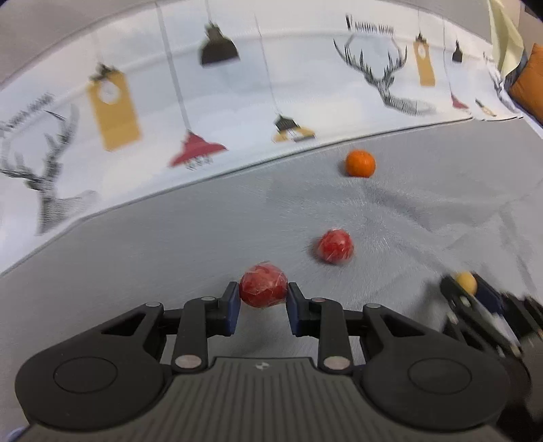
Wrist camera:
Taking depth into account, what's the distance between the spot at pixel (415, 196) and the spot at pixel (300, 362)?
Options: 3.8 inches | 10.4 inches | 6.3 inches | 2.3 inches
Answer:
10.4 inches
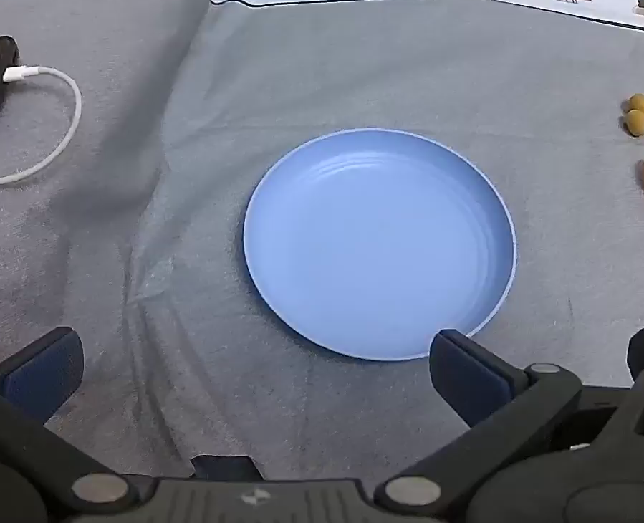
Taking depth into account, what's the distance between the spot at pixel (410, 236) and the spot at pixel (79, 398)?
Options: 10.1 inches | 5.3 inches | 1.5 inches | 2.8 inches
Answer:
10.1 inches
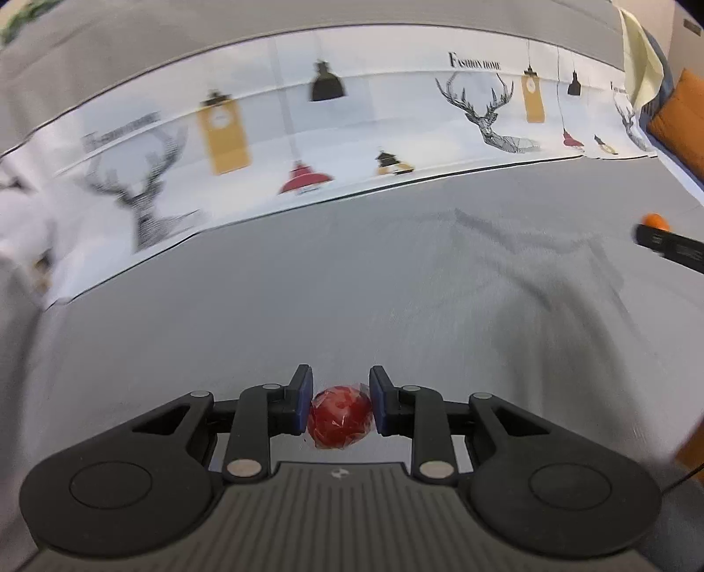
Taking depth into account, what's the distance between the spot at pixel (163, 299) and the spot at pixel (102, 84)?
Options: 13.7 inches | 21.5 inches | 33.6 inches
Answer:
13.7 inches
